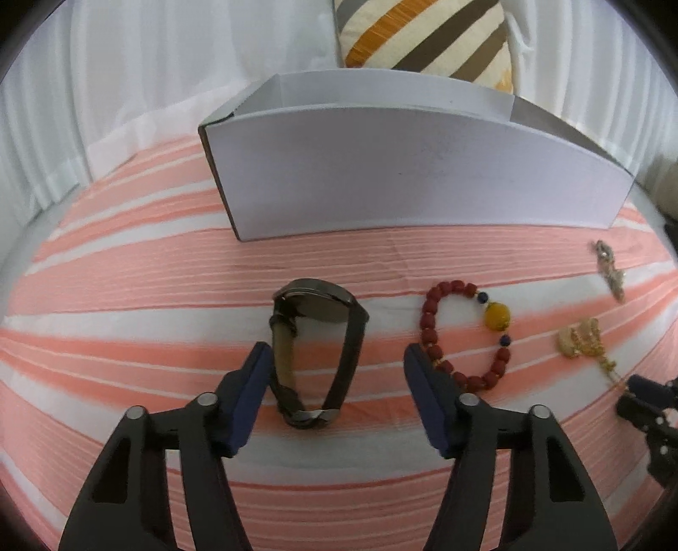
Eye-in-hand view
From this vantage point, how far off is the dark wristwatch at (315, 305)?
13.0 cm
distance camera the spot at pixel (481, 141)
14.2 cm
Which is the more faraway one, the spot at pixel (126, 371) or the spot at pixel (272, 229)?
The spot at pixel (272, 229)
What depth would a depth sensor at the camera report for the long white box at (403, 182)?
16.9 cm
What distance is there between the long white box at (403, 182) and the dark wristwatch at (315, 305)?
10.6 cm
